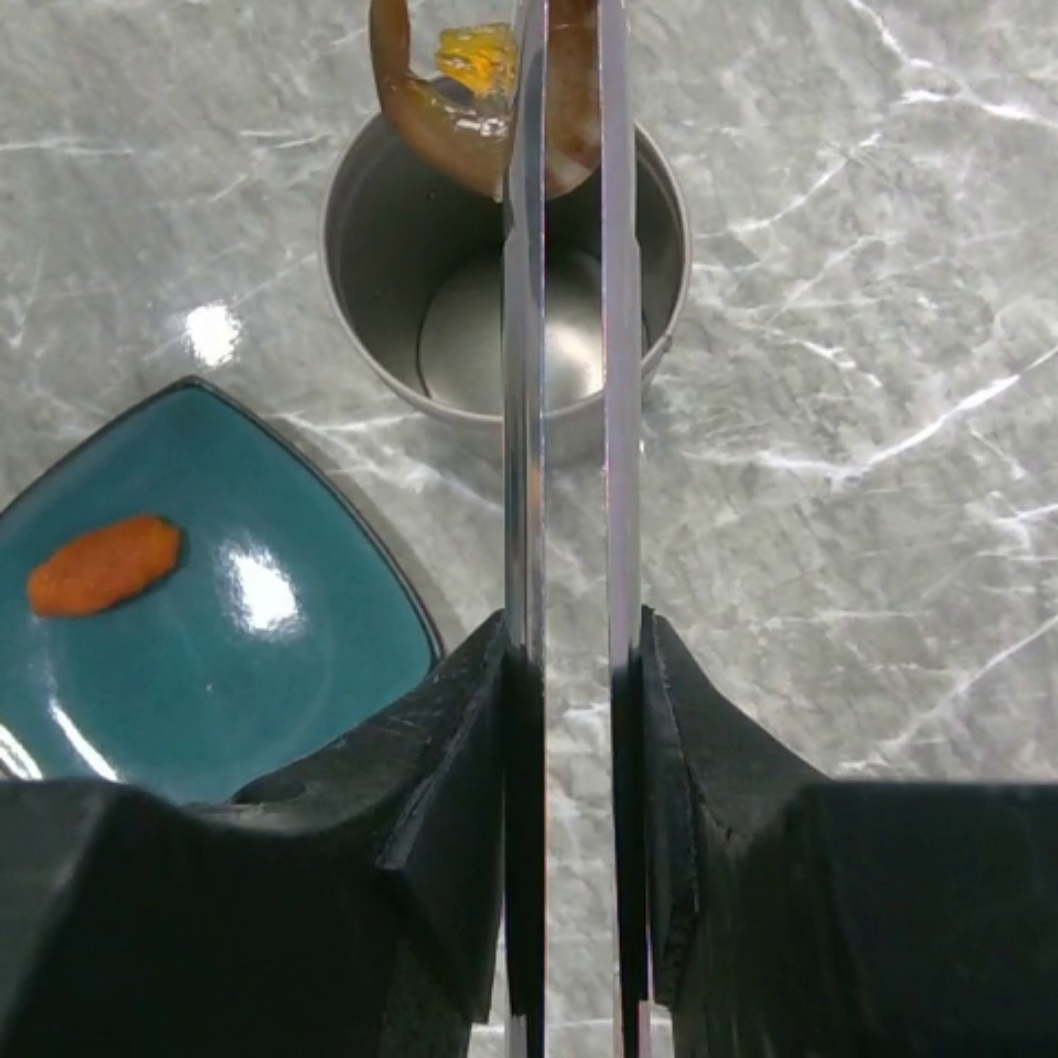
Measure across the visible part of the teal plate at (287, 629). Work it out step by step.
Real size ≈ 18.7 cm
Edge pixels: (3, 763), (337, 492)
Size in pixels = sqrt((337 - 3)^2 + (763 - 492)^2) = 430 px
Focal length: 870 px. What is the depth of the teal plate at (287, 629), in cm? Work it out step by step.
Depth = focal length * real size / size in pixels = 870 * 18.7 / 430 = 37.8 cm
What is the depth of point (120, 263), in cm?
39.5
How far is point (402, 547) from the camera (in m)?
0.397
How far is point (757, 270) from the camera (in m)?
0.404
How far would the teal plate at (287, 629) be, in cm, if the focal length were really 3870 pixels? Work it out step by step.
Depth = focal length * real size / size in pixels = 3870 * 18.7 / 430 = 168.3 cm
